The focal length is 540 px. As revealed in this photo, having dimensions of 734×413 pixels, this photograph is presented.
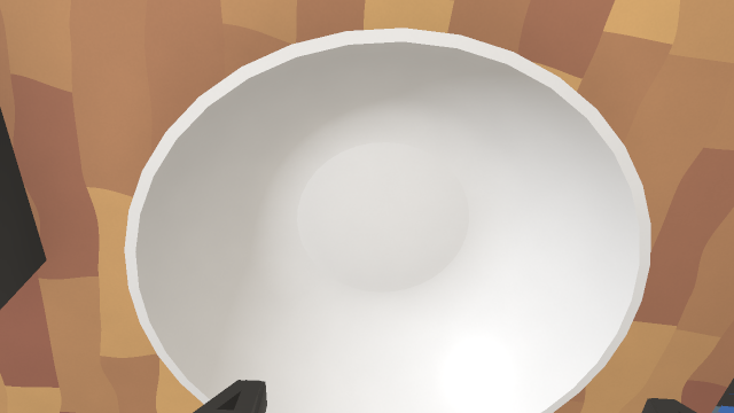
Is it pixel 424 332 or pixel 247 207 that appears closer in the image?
pixel 247 207

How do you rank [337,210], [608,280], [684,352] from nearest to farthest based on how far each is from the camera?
[608,280] < [337,210] < [684,352]

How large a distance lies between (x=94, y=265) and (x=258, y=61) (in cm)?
12.6

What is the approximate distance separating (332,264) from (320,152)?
0.147 feet

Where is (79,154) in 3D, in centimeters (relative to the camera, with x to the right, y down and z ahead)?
(-9.7, -1.8, 18.3)

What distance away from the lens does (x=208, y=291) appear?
7.07 inches

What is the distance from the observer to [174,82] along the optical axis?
17.2 centimetres

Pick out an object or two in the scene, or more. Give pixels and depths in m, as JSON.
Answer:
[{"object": "bowl", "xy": [389, 231], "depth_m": 0.193}]

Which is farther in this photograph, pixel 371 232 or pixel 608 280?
pixel 371 232

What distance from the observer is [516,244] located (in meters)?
0.188

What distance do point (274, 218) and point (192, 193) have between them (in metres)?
0.036

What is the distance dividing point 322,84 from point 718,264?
6.50 inches

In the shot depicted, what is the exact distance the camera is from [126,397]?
0.779 ft

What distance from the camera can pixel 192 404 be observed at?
0.786 feet

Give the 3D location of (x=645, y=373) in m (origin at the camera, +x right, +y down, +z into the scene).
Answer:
(0.119, 0.071, 0.231)

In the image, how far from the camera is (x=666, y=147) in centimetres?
18.2

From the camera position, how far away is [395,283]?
0.204 metres

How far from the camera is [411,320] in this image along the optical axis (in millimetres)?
208
